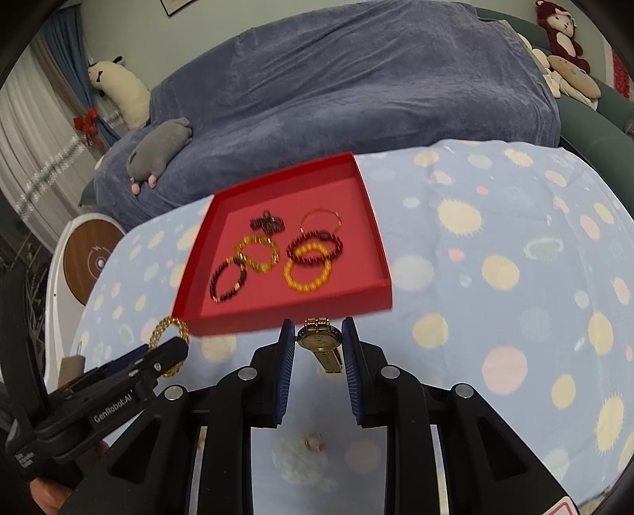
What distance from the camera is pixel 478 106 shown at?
23.57 inches

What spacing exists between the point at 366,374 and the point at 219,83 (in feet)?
4.960

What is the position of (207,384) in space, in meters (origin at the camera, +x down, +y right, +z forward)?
(0.131, -0.123, 0.232)

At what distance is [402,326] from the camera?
0.707 feet

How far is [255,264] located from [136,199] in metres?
1.066

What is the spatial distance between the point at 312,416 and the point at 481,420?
169 millimetres

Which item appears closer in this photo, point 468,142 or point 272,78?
point 468,142

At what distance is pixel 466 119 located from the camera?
2.072 feet

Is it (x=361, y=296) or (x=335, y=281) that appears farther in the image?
(x=335, y=281)

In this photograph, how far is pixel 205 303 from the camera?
0.992 ft

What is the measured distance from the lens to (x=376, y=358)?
0.292ft

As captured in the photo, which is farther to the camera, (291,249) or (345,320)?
(291,249)

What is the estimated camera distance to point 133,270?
432 millimetres

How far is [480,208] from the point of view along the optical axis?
26.9 centimetres

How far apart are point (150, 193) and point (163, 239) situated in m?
0.700

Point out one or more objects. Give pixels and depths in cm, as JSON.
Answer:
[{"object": "gold watch", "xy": [320, 341], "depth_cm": 12.3}, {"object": "red tray", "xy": [293, 309], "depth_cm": 21.5}]

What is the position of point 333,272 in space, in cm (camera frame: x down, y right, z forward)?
(0.7, 1.7, 27.6)

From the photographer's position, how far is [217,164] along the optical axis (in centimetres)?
83.8
